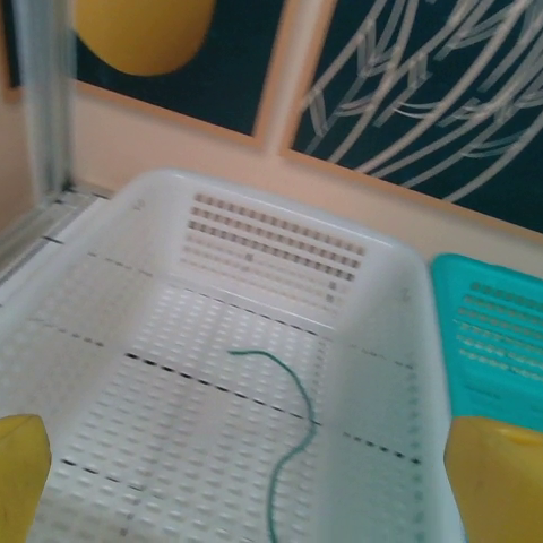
Estimate how far the white basket located at x=222, y=238 sits to the left or right of the gripper tips.
A. right: 0.021m
B. left: 0.021m
=> B
Robot, how far forward along the tool axis is the white basket located at x=222, y=238 from your fingertips?
A. 0.333m
B. 0.163m
=> A
